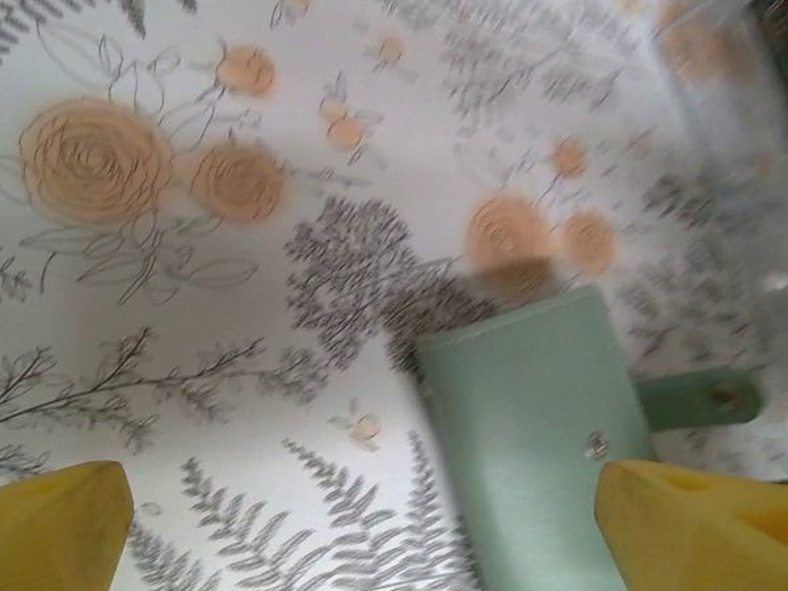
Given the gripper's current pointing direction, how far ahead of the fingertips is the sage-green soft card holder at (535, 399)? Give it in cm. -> 6.6 cm.
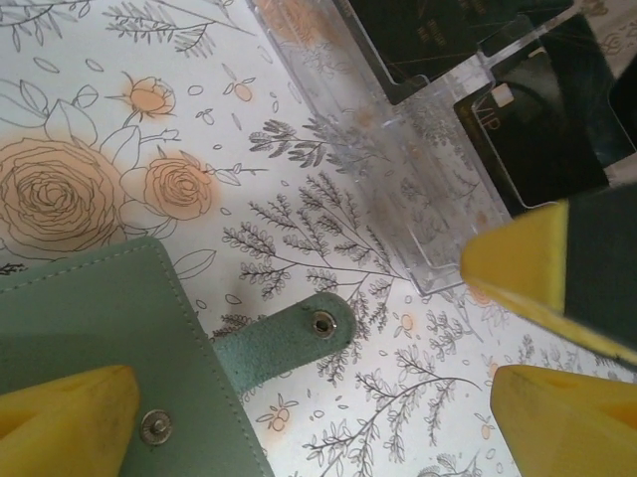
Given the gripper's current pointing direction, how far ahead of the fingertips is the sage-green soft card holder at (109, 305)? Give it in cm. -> 1.7 cm.
